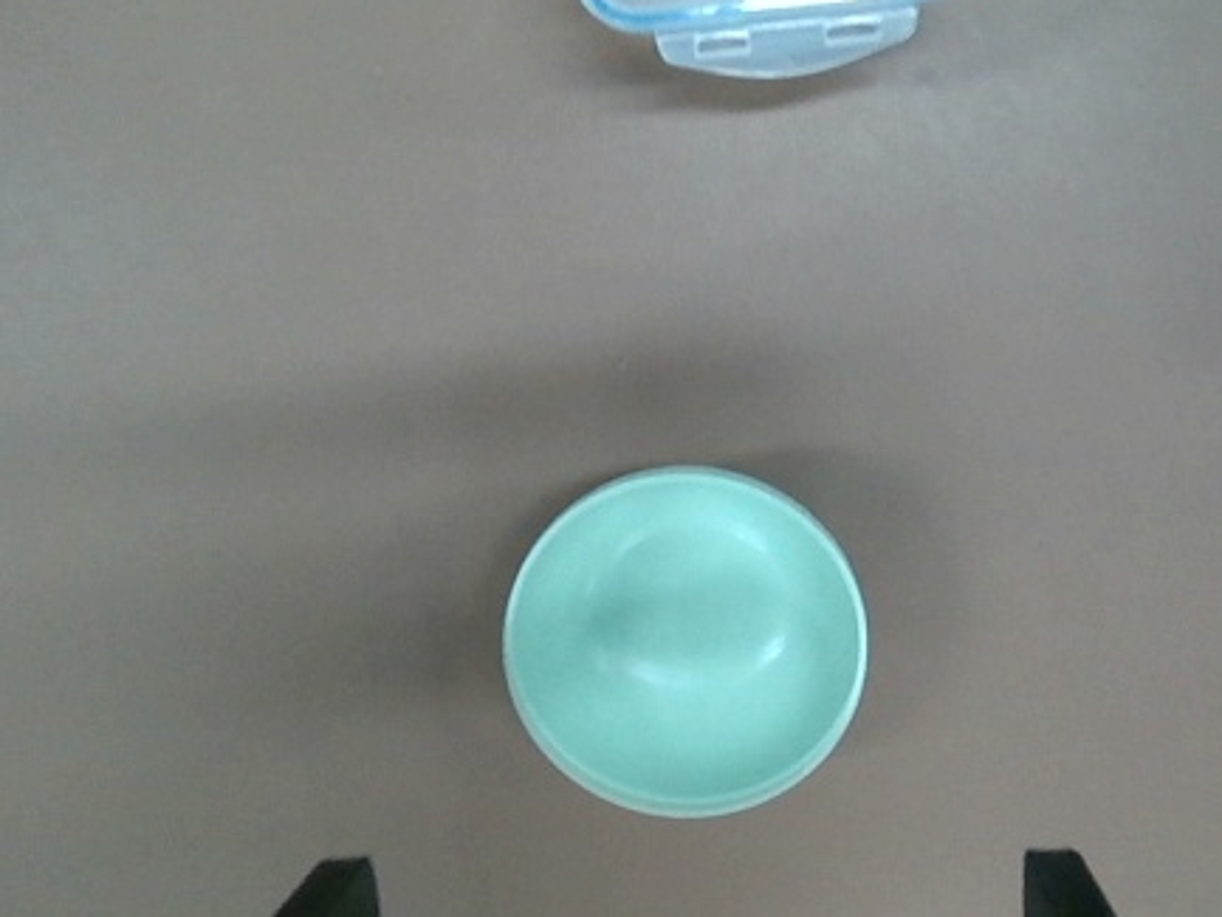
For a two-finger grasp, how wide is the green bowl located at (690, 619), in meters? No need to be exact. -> 0.14 meters
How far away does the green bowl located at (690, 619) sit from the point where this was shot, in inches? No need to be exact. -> 17 inches
